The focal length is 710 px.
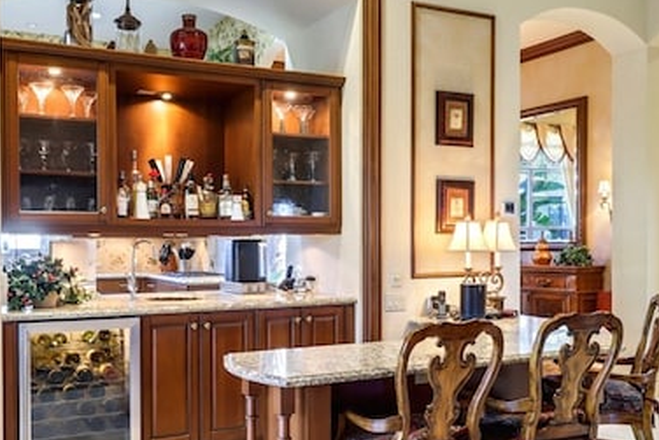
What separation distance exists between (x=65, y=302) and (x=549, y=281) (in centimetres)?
507

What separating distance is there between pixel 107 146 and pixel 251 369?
1.95 m

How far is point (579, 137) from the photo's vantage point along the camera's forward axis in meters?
7.78

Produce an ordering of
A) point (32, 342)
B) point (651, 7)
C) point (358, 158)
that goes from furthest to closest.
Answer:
1. point (651, 7)
2. point (358, 158)
3. point (32, 342)

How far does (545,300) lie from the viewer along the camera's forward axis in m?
7.47

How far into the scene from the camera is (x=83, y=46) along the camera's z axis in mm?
4104

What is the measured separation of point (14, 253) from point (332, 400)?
329 cm

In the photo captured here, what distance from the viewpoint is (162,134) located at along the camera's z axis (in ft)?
16.1

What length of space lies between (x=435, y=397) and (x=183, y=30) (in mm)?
3039

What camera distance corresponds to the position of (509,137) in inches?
212

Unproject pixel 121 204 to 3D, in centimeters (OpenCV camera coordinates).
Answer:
(-127, -10, 428)

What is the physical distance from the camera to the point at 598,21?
6010mm

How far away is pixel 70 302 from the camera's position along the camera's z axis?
4044mm

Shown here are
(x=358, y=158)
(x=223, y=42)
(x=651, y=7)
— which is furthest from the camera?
(x=223, y=42)

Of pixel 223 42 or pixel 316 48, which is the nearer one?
pixel 316 48

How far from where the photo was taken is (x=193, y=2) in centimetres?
509

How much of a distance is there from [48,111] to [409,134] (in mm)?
2350

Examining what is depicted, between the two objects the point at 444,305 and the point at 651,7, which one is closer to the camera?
the point at 444,305

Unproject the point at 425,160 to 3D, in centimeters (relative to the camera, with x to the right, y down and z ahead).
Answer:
(65, -41, 503)

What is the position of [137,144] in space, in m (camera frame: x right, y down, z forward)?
(-1.32, -0.52, 4.83)

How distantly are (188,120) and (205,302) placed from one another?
1.42 m

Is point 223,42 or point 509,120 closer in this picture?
point 509,120

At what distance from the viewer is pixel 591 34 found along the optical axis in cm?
636
